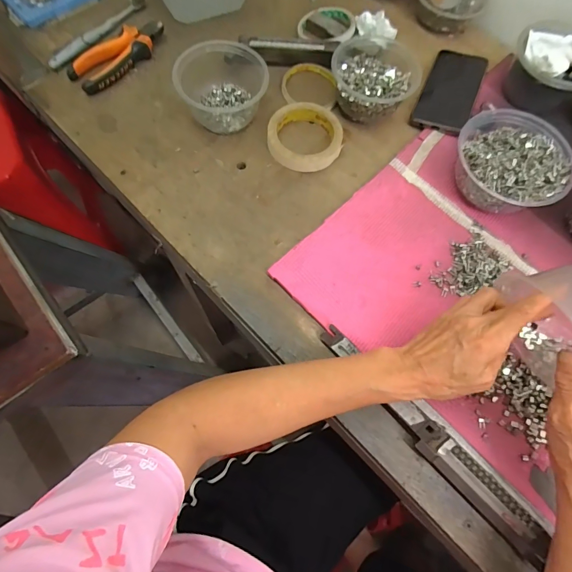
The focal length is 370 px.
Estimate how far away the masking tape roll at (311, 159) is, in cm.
49.4
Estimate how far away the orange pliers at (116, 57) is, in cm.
52.1
